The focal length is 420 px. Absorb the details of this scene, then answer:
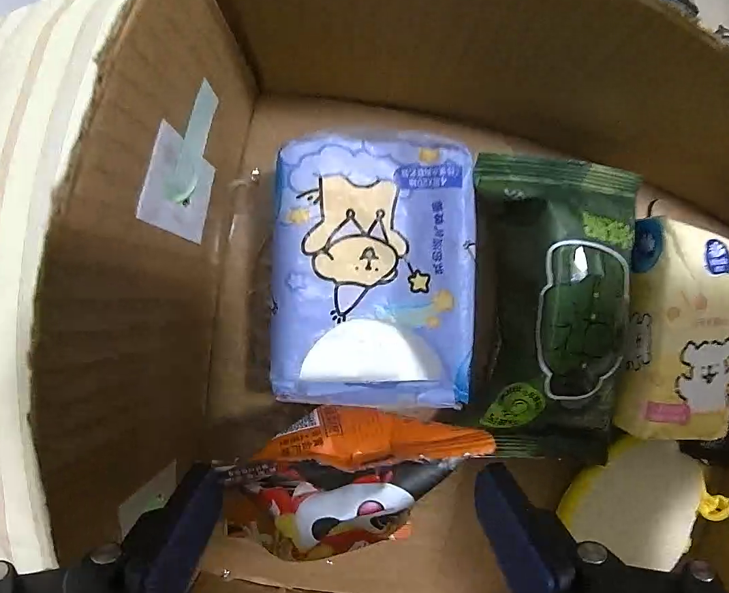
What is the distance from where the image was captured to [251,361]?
16.6 centimetres

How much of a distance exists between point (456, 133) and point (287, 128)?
72mm

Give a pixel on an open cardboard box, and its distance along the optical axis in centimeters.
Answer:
(152, 274), 11.3 centimeters

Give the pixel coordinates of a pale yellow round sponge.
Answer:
(629, 506)

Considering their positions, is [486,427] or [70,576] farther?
[486,427]

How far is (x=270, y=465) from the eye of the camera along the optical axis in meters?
0.111

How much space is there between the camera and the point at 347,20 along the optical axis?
116mm

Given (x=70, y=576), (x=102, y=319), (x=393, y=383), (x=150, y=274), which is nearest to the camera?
(x=70, y=576)

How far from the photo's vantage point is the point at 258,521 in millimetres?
107

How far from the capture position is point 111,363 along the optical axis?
0.095 m

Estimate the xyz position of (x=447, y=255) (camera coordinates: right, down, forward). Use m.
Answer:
(0.028, -0.014, 0.138)

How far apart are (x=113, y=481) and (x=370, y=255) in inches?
4.22

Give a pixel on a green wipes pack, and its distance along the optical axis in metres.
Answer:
[554,315], 0.134 metres

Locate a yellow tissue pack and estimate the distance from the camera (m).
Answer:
(684, 342), 0.130 m

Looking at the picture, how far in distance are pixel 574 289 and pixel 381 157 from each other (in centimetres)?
8.0

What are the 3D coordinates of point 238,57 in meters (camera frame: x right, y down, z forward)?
(-0.045, -0.091, 0.133)

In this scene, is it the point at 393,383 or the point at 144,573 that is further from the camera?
the point at 393,383

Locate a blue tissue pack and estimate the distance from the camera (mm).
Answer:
(370, 274), 137 mm

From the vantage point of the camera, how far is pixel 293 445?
117mm

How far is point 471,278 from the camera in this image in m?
0.139

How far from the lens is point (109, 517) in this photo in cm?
9.2

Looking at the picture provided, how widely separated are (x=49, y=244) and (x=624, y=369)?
193mm
